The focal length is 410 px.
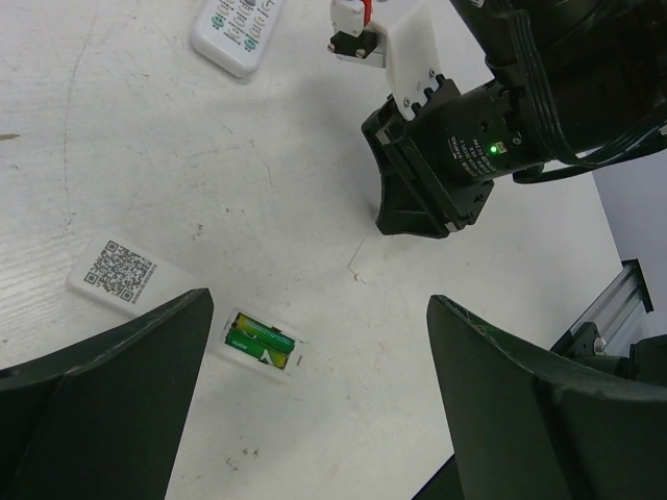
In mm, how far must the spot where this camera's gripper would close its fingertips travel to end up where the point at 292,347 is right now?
136

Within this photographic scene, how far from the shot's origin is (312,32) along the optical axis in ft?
1.163

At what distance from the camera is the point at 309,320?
309 millimetres

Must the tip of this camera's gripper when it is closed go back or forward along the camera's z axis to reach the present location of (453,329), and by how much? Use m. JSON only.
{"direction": "back", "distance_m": 0.032}

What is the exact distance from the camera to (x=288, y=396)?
0.951 ft

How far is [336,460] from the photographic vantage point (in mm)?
304

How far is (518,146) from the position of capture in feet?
0.734

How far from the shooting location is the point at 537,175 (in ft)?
0.862

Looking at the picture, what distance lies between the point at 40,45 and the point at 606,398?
30.7 centimetres

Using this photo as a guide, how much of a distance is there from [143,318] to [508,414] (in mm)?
94

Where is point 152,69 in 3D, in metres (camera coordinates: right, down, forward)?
(-0.119, -0.123, 0.270)

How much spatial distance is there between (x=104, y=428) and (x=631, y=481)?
90 mm

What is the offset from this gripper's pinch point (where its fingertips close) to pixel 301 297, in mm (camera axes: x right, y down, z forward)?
(-17, 15, 159)

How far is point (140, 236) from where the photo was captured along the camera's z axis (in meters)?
0.250

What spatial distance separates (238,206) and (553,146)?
7.82 inches

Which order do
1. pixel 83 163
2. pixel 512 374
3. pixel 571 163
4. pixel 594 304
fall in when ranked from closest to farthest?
pixel 512 374 < pixel 571 163 < pixel 83 163 < pixel 594 304

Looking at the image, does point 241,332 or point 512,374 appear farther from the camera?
point 241,332

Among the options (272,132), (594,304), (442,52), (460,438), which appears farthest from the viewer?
(594,304)

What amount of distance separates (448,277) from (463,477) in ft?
1.022

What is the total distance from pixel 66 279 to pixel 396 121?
209 mm

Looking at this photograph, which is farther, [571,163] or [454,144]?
[454,144]

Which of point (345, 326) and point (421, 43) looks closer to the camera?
point (421, 43)

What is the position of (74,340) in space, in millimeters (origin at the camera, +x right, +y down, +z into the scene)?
(-141, 47, 222)

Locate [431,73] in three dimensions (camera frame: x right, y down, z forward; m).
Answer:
(0.063, -0.114, 0.256)

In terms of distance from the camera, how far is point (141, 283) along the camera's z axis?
0.799 feet

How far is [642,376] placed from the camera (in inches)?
16.27

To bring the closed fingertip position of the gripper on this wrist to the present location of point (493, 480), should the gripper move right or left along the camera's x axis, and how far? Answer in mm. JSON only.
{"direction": "right", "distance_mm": 40}
